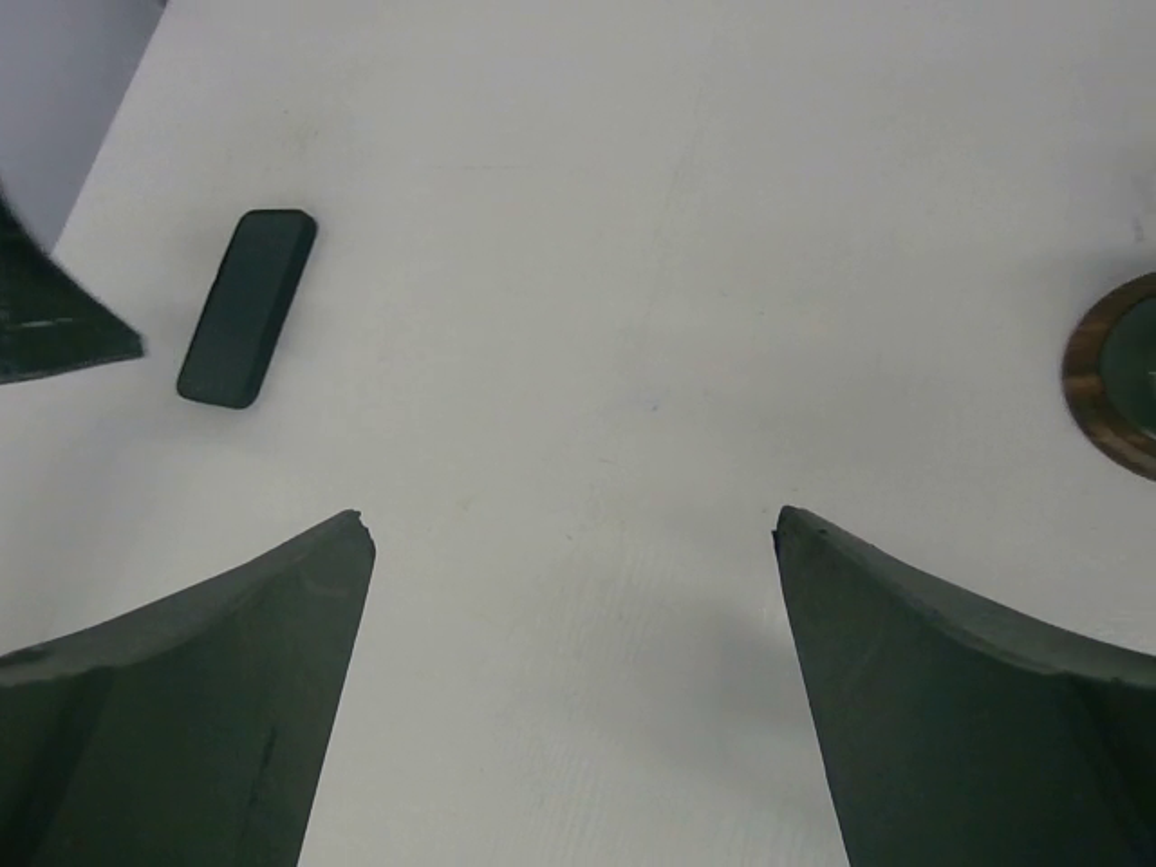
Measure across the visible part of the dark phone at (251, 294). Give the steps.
Actual size ≈ 14.9 cm
Edges: (211, 404), (282, 210)
Size in pixels = √((282 - 211)² + (404 - 210)²) = 207 px
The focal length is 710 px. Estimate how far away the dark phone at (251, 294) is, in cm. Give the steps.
Distance from the camera = focal length × actual size / size in pixels = 710 × 14.9 / 207 = 51.1 cm
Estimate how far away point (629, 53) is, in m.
0.438
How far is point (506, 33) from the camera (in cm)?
48.7
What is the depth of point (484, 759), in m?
0.342
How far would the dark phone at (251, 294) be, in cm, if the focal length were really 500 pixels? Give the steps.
Distance from the camera = focal length × actual size / size in pixels = 500 × 14.9 / 207 = 36.0 cm
